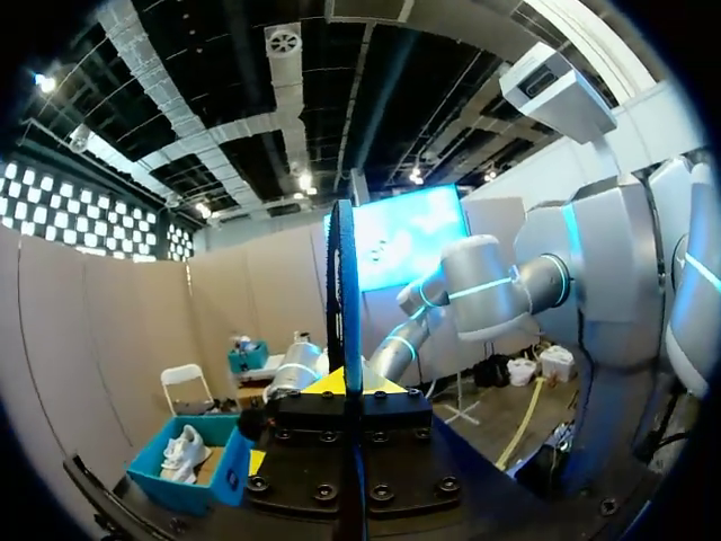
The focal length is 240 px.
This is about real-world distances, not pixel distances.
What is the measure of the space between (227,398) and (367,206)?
262.7cm

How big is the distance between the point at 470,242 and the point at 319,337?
2.083m

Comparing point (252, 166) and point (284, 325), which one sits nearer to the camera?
point (284, 325)

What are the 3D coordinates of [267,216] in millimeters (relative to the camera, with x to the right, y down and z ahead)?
(-3057, -1994, 7468)

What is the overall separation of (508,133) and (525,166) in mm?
4783

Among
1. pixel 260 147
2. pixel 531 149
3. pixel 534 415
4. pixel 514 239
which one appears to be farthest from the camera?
pixel 531 149

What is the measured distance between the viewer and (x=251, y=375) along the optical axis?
5.478 ft

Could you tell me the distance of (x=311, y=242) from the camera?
226.4 centimetres

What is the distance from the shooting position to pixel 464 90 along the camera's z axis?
370.1 cm

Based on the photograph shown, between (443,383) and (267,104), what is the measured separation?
5399 millimetres

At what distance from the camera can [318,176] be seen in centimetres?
673.1

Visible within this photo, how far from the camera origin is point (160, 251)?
5.242 meters

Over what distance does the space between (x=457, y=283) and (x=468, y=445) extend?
502 mm

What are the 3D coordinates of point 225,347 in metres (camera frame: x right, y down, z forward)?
(-1.469, 0.794, 2.272)

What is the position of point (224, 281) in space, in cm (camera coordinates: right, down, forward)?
(-144.7, 5.5, 230.1)

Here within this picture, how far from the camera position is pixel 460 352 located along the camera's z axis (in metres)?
2.235

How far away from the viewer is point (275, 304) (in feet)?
7.458

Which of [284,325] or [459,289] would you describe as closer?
[459,289]

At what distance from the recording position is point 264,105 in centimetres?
352.1

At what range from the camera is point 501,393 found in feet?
5.645

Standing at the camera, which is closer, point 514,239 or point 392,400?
point 392,400

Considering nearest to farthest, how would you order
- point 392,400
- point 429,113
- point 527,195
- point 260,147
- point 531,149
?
point 392,400
point 527,195
point 429,113
point 260,147
point 531,149

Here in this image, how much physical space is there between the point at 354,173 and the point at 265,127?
3159 millimetres
